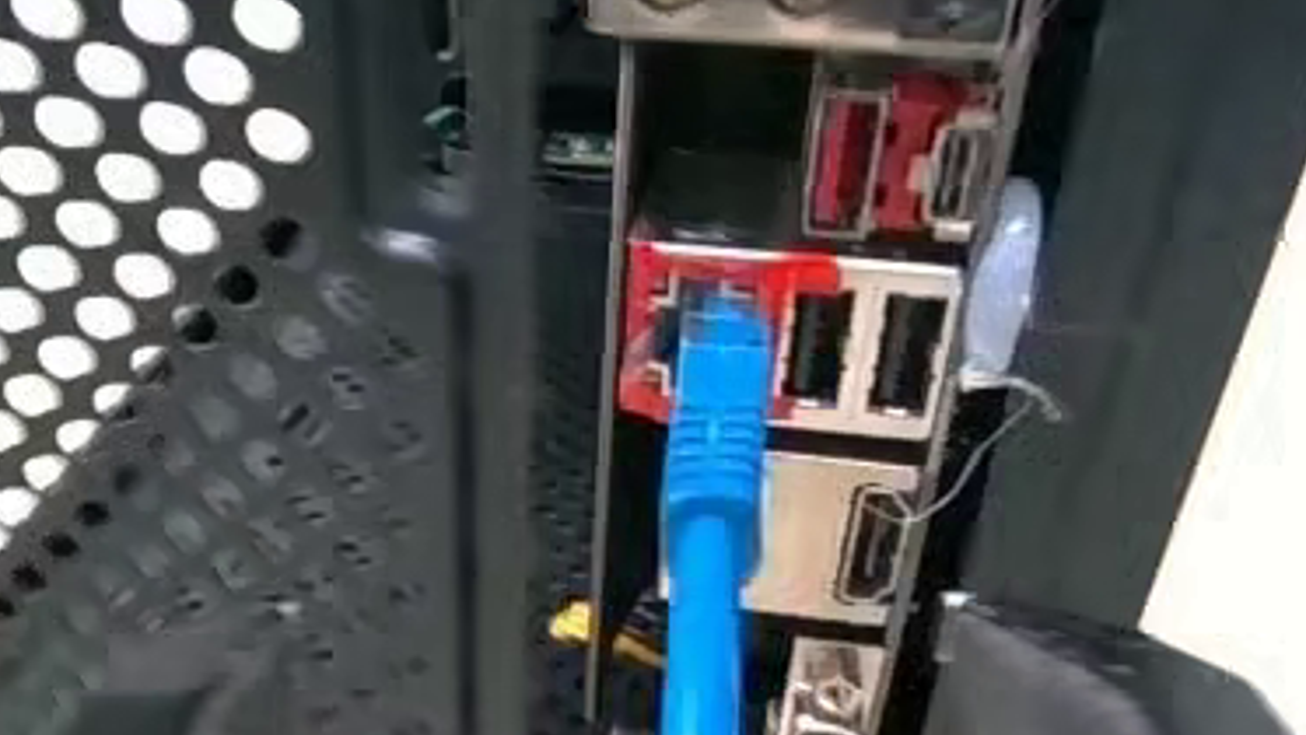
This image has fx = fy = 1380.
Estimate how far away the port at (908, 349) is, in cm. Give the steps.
Actual size: about 1.2 cm
Endpoints: (897, 413), (918, 296)
Size in pixels = sqrt((918 - 897)^2 + (413 - 296)^2) = 119 px
Depth = focal length * actual size / size in pixels = 1380 * 1.2 / 119 = 13.9 cm
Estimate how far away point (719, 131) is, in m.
0.135
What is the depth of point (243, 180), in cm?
13.7
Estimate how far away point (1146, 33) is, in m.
0.120
